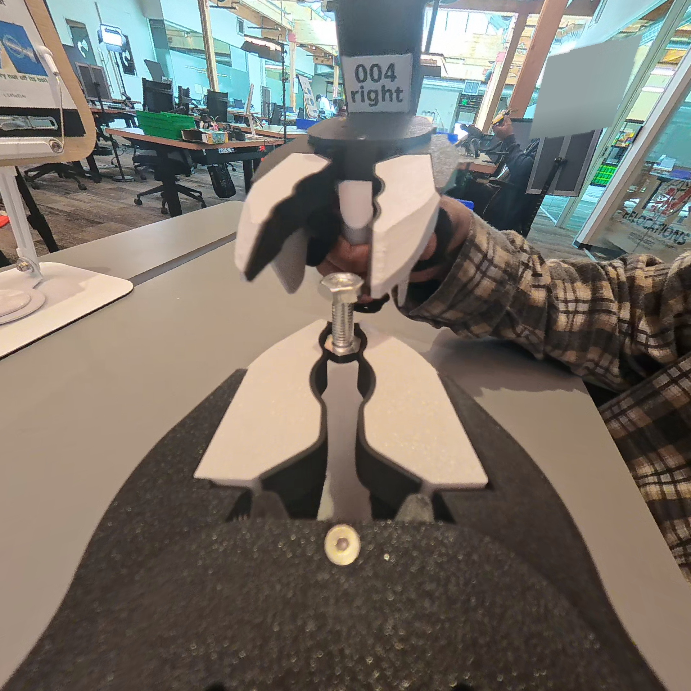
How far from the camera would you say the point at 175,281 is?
41.7 centimetres

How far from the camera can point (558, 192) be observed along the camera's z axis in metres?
1.459

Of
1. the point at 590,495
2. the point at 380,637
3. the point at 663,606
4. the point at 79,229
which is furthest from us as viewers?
the point at 79,229

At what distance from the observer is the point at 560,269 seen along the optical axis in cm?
30.3

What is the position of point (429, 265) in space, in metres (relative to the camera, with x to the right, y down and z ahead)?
(0.067, -0.064, 0.230)

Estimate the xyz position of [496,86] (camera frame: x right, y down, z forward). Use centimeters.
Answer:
(234.5, -401.8, 449.2)

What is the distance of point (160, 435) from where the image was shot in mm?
228

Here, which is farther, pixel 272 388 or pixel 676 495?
pixel 676 495

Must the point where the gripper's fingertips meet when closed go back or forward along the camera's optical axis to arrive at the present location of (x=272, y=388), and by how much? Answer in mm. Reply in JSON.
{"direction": "back", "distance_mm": 56}

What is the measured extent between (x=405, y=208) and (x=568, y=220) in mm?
5582

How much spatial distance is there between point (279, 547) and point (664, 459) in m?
0.392

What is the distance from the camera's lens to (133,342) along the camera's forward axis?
308 mm

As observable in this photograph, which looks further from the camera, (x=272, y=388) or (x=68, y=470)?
(x=68, y=470)

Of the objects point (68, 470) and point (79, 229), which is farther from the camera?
point (79, 229)

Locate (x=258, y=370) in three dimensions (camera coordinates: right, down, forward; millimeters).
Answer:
(-28, 8, 94)

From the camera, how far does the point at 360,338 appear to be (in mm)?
117

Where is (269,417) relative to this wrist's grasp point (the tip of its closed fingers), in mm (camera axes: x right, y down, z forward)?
(-20, 29, -66)

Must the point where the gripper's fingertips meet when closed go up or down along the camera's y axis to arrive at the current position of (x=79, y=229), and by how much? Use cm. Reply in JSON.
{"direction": "up", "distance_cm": 94.3}

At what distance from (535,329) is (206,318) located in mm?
374

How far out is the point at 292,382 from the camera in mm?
90

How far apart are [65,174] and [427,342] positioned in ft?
16.007

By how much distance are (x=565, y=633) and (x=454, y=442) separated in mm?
36

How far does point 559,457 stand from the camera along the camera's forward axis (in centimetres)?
25.1

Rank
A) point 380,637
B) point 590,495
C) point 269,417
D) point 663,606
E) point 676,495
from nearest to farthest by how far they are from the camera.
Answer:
point 380,637
point 269,417
point 663,606
point 590,495
point 676,495

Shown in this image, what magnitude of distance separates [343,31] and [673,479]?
1.406 ft

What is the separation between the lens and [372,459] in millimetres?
70

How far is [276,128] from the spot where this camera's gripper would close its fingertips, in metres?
4.633
